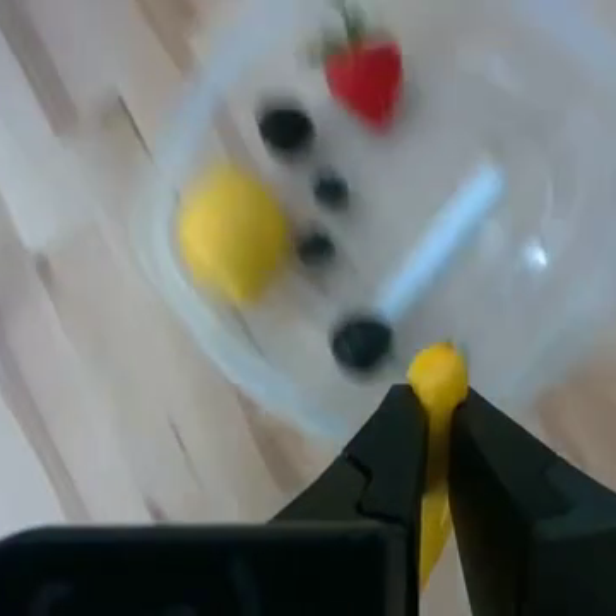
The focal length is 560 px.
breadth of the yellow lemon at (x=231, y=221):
50 millimetres.
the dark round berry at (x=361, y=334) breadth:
25 millimetres.
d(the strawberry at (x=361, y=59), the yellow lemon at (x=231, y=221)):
83 millimetres.
